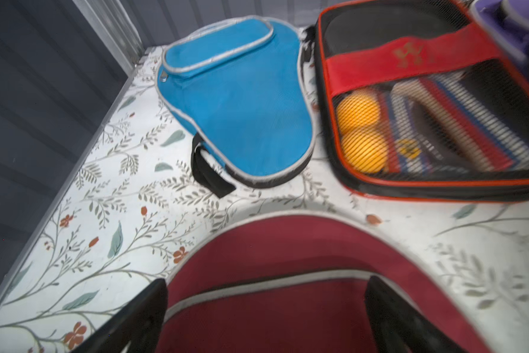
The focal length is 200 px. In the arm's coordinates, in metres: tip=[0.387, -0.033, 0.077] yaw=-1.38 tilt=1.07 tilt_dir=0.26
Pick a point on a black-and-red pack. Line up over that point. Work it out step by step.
Black-and-red pack: at (436, 125)
Spot straight below the gripper: (276, 298)
Error right in the image ≈ 0.140 m
Error up in the image ≈ 0.113 m
Image right, in the arm's axes = (cos(yaw), sin(yaw)) = (cos(-1.38), sin(-1.38)) = (0.190, -0.982)
Image up, in the arm's axes = (-sin(yaw), cos(yaw)) = (0.982, 0.190)
Move = error right × image right + error up × image up = 0.140 × (0.190, -0.982) + 0.113 × (0.982, 0.190) = (0.138, -0.116) m
Target = tip + move = (0.387, -0.033) + (0.138, -0.116) = (0.525, -0.149) m
Distance to move = √(0.138² + (-0.116)²) = 0.180 m
Already lined up (within 0.02 m)? 0.180 ≥ 0.02, so no
